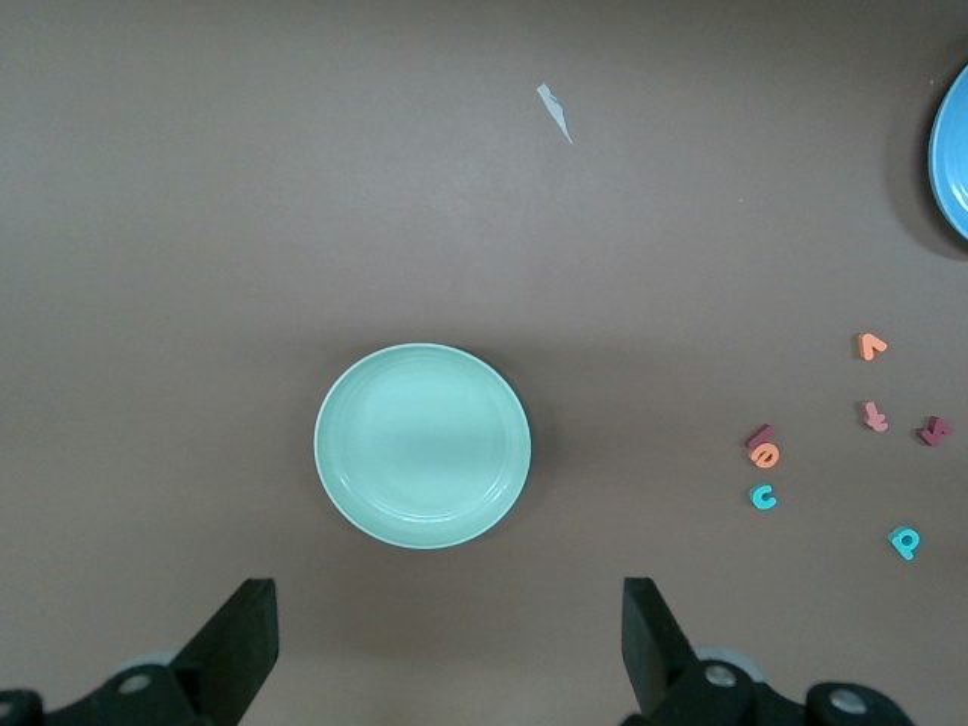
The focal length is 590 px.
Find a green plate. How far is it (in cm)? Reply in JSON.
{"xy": [421, 427], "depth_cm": 55.1}
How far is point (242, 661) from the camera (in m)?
0.129
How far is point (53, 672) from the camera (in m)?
0.600
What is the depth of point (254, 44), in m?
0.488
